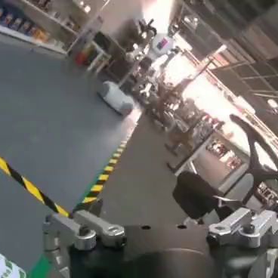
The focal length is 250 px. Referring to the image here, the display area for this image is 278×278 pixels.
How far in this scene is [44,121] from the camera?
1.604 meters

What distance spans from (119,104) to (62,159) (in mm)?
2170

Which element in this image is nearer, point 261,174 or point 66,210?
point 261,174

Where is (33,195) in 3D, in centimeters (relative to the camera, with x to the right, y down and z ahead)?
(-42.9, 23.3, 101.1)

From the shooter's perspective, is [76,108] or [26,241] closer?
[26,241]

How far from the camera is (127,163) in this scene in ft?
7.155

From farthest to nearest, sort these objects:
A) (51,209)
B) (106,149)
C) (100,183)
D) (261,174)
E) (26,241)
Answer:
(106,149) → (100,183) → (51,209) → (26,241) → (261,174)

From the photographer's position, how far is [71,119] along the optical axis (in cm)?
197.7

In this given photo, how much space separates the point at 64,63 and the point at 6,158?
259.6cm

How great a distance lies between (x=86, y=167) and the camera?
1544 millimetres

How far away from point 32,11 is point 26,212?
227.2 cm

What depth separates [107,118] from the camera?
284.9 cm

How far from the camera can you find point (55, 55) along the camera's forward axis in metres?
3.350

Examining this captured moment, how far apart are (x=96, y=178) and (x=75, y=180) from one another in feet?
0.669

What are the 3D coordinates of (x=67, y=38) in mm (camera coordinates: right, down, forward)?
(-1022, -1435, 3572)

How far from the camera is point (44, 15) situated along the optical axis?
2.689m

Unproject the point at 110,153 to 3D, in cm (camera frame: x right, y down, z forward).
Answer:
(-23.1, 12.1, 203.8)

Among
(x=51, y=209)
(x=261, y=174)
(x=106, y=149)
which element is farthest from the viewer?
(x=106, y=149)

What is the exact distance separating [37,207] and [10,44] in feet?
6.382

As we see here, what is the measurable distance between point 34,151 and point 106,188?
1.600ft

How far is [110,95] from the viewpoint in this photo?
3460 mm

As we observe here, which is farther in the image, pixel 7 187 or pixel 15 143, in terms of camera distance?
pixel 15 143

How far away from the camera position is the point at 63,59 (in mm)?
3555
